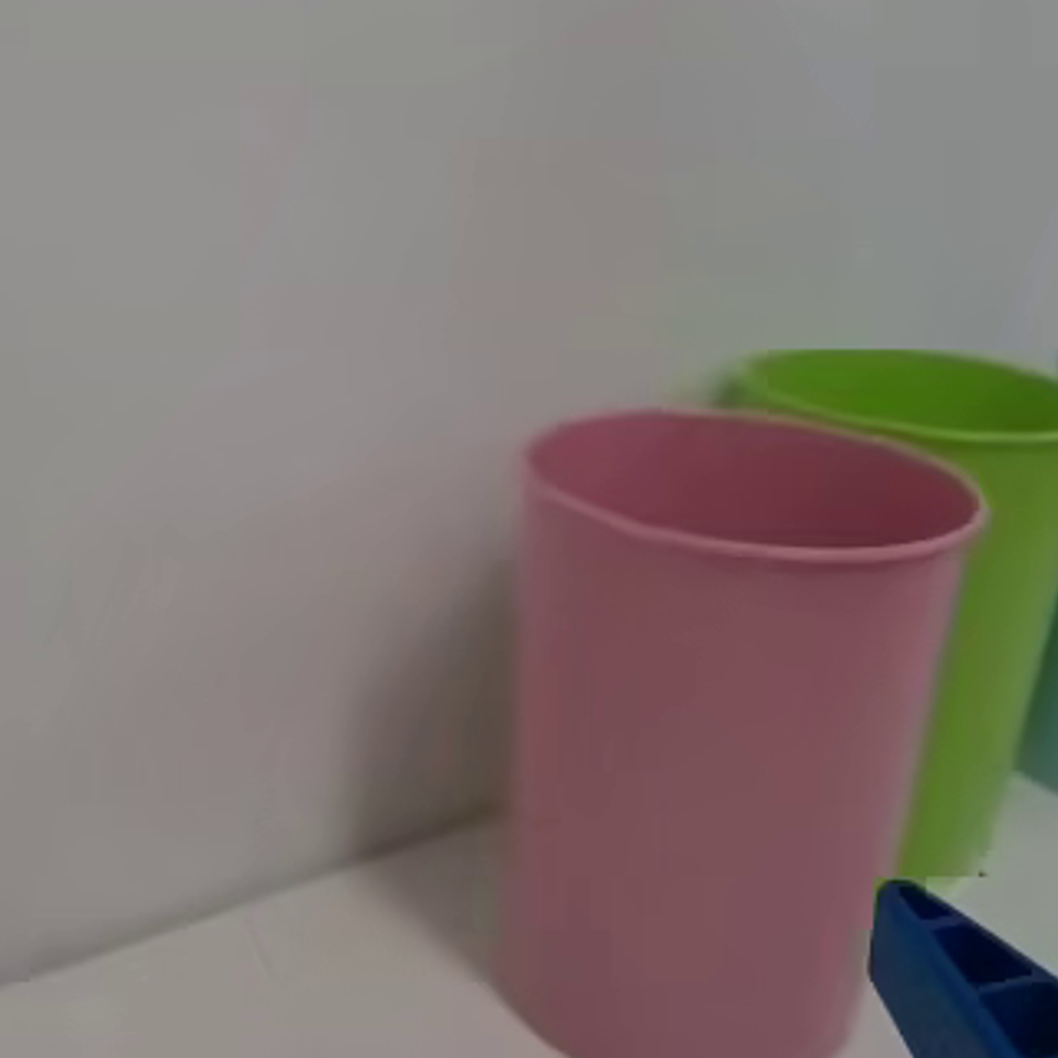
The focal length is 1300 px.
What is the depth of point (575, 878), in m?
0.47
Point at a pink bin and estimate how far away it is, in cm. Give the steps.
Position in the image: (730, 743)
Edges: (512, 743), (917, 767)
Size in the image = sqrt((917 - 512)**2 + (767 - 743)**2) = 406 px
Actual size ~ 14.2 cm
Depth = focal length * actual size / size in the image = 1300 * 14.2 / 406 = 45.5 cm
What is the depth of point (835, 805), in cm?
43.7
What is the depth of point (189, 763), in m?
0.55
